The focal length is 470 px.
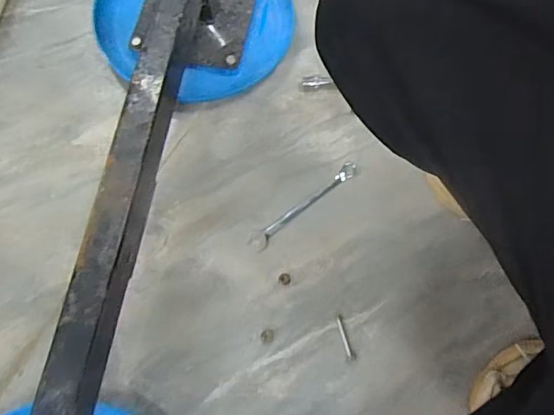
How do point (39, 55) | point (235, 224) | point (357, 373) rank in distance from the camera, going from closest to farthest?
point (357, 373) < point (235, 224) < point (39, 55)

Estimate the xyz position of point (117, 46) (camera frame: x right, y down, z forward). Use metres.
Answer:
(-0.237, -0.240, 0.709)

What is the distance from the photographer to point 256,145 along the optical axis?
2.228ft

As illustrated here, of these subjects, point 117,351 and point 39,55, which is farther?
point 39,55

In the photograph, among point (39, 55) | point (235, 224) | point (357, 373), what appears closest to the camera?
point (357, 373)

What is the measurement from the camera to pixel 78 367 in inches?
18.47

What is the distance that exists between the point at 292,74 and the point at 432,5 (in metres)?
0.41

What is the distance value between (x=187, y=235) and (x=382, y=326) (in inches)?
11.29

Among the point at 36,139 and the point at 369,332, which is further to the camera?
the point at 36,139

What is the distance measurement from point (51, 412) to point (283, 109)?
47.4 centimetres

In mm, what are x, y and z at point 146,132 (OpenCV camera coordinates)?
(-148, -85, 539)

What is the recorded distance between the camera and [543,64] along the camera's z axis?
12.26 inches

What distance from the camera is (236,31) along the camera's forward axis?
2.319 feet

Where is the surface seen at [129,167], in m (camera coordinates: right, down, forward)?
(-0.162, -0.045, 0.525)

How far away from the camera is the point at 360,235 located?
2.081ft

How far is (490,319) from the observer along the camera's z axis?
0.61m

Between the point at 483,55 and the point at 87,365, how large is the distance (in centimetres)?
45.2

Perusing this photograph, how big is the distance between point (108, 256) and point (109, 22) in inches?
15.85

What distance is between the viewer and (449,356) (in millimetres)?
597

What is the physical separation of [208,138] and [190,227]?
0.436 feet

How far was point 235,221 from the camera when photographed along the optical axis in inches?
25.48

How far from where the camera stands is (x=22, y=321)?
0.61 m
